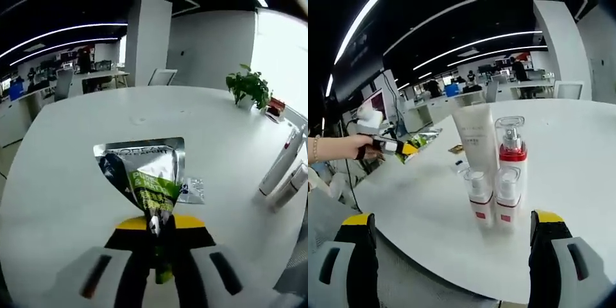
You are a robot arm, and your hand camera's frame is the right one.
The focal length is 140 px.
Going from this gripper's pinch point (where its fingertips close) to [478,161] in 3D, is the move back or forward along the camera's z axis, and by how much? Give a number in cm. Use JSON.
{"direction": "forward", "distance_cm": 7.9}

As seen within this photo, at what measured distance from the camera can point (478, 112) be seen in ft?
0.562

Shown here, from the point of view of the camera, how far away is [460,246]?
7.62 inches

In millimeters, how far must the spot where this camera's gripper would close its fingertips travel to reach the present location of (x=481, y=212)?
66

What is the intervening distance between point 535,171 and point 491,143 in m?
0.188

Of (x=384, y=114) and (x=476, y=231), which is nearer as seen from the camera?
(x=476, y=231)

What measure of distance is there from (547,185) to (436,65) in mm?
5891

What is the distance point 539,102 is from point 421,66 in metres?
5.416

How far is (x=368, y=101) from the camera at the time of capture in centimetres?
71.9

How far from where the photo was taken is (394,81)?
4.132 metres

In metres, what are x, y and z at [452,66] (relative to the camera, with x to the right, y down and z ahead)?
(-0.321, -3.571, 4.745)

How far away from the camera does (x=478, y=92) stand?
2.461 meters

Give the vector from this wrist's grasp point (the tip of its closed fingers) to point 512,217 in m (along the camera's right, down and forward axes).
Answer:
(0.070, 0.031, 0.036)

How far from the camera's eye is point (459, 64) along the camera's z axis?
15.420 ft

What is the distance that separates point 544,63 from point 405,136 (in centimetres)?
594.9

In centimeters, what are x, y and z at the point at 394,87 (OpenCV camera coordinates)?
(-247.7, -252.2, 415.6)

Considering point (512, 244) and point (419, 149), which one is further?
point (419, 149)

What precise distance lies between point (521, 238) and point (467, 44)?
5.484 metres

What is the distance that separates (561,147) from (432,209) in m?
0.410

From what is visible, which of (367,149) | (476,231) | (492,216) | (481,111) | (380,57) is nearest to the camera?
(481,111)

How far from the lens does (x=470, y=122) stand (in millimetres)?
183

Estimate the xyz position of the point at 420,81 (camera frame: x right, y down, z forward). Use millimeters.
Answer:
(-1665, -3002, 4864)

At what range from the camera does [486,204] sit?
17.1 centimetres

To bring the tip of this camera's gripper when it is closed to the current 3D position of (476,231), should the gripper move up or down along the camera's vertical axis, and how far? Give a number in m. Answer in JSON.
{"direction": "down", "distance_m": 0.082}

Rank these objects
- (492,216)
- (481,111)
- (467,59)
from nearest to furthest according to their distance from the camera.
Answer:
1. (481,111)
2. (492,216)
3. (467,59)

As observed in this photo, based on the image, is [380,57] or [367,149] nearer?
[367,149]

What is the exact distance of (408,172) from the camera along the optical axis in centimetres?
45.5
